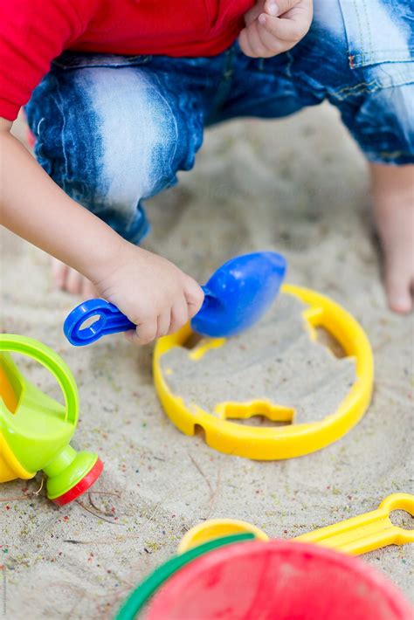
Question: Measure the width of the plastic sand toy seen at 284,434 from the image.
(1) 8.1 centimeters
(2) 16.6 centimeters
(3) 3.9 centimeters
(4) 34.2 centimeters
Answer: 2

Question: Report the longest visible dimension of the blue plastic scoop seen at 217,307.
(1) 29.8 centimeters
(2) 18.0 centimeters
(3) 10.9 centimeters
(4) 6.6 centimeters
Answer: 2

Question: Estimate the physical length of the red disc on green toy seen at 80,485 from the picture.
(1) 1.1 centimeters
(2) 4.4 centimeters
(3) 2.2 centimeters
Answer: 2

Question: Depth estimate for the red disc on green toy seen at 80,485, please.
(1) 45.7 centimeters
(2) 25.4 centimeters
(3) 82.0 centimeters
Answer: 3

